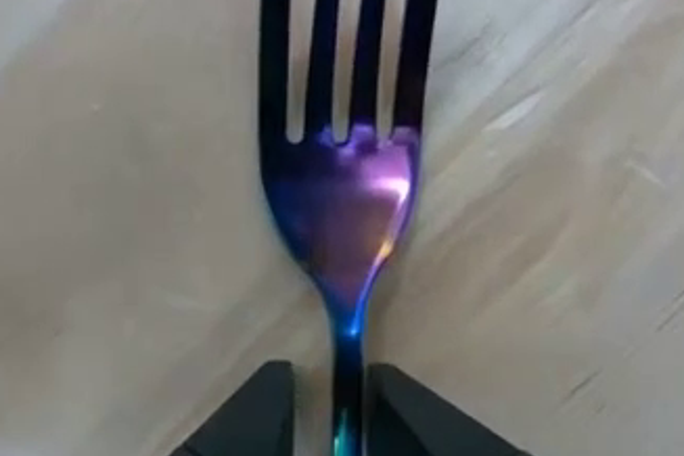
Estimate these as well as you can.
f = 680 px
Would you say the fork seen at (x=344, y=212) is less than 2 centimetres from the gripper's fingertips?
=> nope
